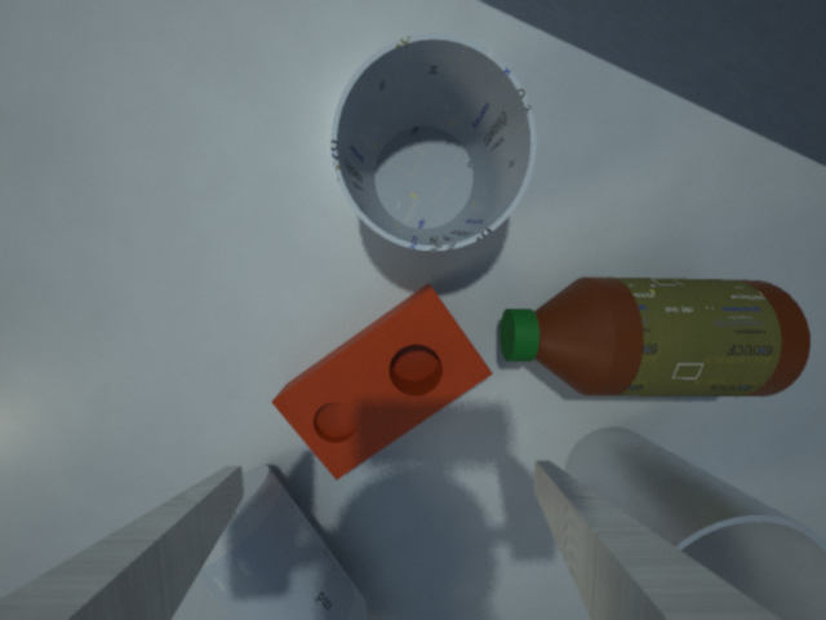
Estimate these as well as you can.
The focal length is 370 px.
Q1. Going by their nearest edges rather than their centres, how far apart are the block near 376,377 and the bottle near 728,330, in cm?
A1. 1.0

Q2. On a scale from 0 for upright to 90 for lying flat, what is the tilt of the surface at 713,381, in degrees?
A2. 60

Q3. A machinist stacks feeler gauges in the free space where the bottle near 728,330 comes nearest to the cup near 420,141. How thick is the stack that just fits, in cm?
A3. 4.8

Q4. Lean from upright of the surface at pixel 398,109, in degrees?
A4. 13

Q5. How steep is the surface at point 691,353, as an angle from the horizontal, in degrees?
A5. 1

